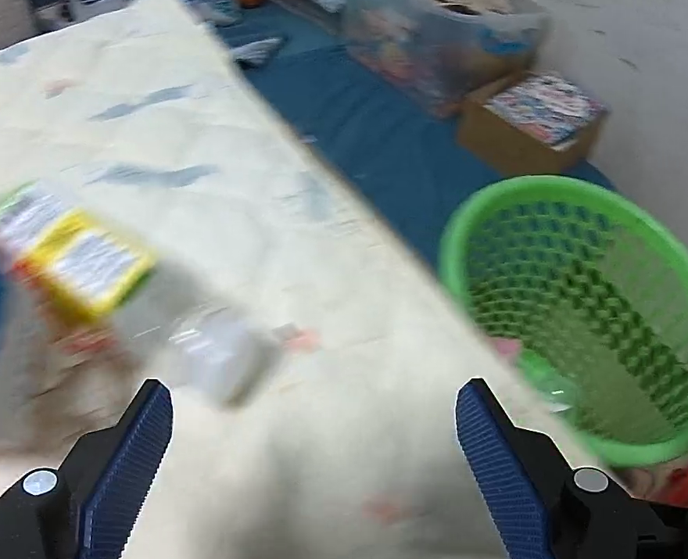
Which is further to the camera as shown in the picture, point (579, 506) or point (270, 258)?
point (270, 258)

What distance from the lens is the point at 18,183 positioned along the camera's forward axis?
290 mm

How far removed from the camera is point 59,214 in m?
0.20

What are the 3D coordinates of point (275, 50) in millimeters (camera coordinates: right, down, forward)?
(-164, -570, 1097)

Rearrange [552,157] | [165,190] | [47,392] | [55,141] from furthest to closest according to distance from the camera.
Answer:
[552,157] > [55,141] > [165,190] > [47,392]

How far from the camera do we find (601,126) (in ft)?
2.88

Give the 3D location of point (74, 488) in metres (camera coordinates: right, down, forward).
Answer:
(-0.046, 0.037, 0.069)

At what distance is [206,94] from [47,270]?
0.818ft

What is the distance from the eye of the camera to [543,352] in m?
0.54

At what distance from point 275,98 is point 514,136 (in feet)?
1.59

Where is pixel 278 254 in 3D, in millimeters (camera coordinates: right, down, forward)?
(-37, -14, 272)

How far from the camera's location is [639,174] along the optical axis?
2.796ft

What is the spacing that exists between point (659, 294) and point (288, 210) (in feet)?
1.18

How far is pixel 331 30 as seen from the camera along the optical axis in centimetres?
119.9

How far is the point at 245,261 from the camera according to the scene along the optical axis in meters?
0.27

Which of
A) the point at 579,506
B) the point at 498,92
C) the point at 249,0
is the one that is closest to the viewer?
the point at 579,506

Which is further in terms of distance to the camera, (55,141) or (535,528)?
(55,141)

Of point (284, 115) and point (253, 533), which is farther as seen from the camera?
point (284, 115)

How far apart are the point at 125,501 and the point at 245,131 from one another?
0.31 meters

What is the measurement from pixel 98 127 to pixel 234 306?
0.707 ft

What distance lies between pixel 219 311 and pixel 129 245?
0.05m

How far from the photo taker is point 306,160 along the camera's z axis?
332 millimetres

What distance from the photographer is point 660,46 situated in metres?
0.69
